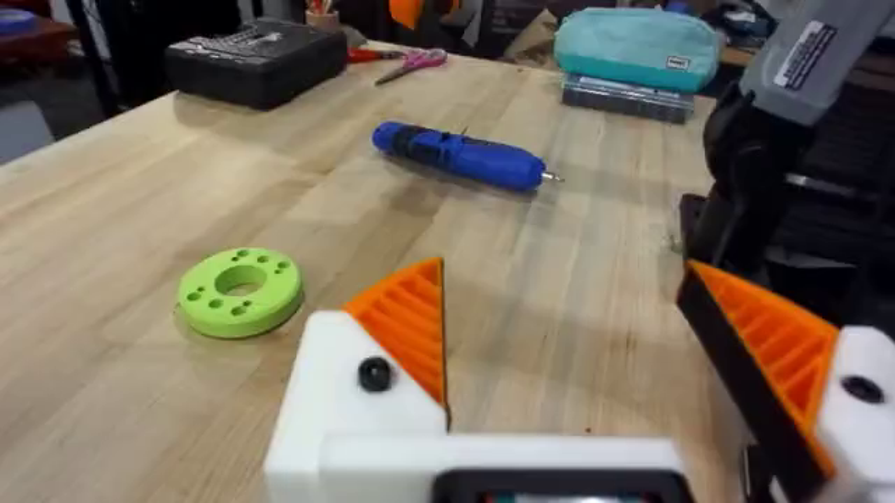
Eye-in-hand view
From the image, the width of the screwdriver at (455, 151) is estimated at 0.048 meters.
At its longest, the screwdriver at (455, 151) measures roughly 0.225 meters.
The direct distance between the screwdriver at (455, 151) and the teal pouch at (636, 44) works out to 0.376 meters.
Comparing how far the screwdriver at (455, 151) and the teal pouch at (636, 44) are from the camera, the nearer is the screwdriver.
